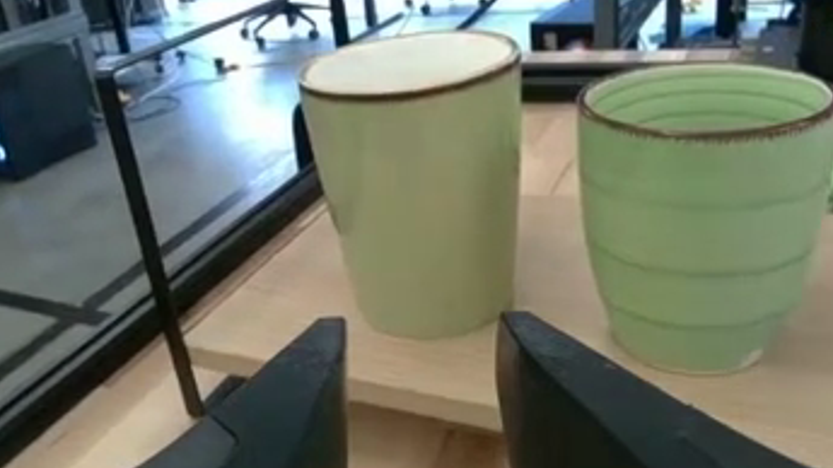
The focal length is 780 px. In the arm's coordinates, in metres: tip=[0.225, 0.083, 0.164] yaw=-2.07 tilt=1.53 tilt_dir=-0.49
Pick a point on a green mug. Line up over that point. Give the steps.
Green mug: pixel (706, 242)
Spot straight below the gripper: below the picture
Offset right in the picture ≈ 0.106 m
Offset up in the picture ≈ 0.149 m
Picture right, in the arm's axes = (cos(yaw), sin(yaw)) = (cos(-2.07), sin(-2.07)) = (-0.479, -0.878)
Picture up, in the arm's axes = (-sin(yaw), cos(yaw)) = (0.878, -0.479)
Move = offset right × picture right + offset up × picture up = 0.106 × (-0.479, -0.878) + 0.149 × (0.878, -0.479) = (0.080, -0.164) m
Target = tip + move = (0.225, 0.083) + (0.080, -0.164) = (0.305, -0.081) m
Distance to move = √(0.080² + (-0.164)²) = 0.182 m
Lined up before the move (within 0.02 m)? 0.182 ≥ 0.02, so no
